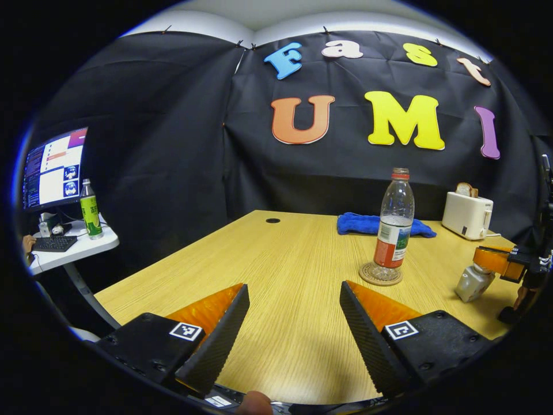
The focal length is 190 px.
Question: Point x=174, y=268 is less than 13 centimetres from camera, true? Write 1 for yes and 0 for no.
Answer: 0

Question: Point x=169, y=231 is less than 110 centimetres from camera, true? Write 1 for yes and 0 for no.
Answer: 1

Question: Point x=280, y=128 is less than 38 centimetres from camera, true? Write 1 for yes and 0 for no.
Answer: 0

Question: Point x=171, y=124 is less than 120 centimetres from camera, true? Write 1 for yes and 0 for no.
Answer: 1

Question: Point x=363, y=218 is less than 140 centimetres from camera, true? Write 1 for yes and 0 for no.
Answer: 1

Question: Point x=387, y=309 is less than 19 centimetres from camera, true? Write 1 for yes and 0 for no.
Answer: 1

